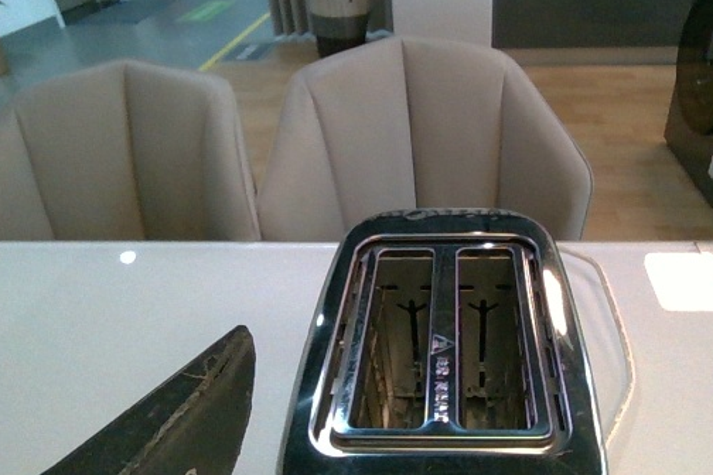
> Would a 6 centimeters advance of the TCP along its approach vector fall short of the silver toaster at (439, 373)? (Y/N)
Y
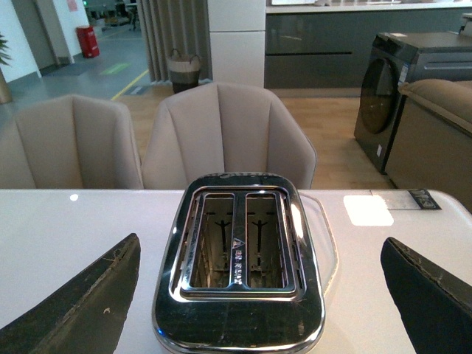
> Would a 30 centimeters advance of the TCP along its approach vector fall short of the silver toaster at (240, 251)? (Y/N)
N
